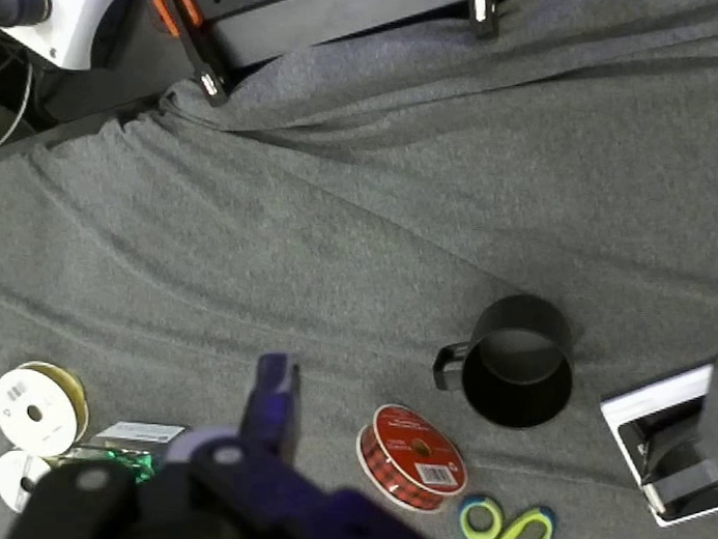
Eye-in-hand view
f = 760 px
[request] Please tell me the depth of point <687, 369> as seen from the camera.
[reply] 24.5 in
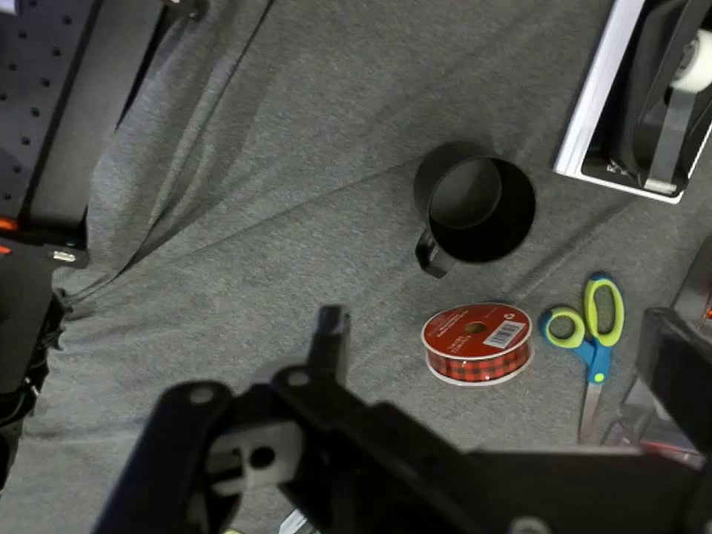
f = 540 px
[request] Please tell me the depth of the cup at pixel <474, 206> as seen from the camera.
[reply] 18.4 in
